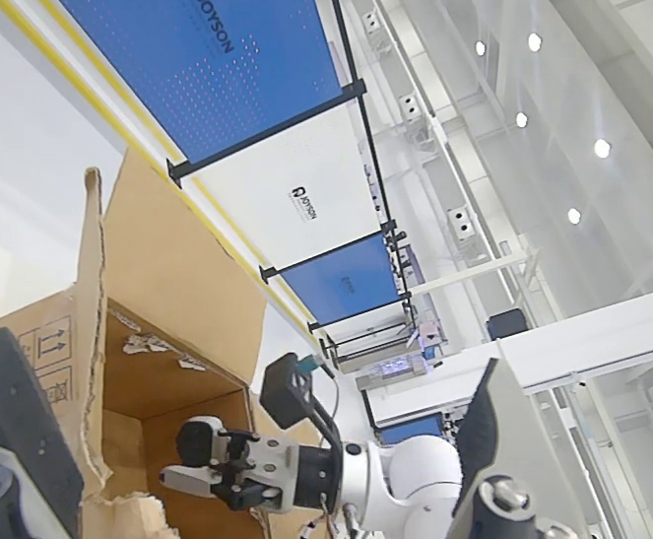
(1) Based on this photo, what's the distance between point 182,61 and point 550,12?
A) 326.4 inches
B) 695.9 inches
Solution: A
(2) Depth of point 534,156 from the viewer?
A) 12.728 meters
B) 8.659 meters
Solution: B
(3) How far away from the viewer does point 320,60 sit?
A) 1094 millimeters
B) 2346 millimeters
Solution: B
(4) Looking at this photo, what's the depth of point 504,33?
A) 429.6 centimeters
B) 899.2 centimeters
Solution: B
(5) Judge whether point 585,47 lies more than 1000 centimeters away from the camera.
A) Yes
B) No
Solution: B
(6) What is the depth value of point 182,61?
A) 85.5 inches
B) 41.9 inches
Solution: A
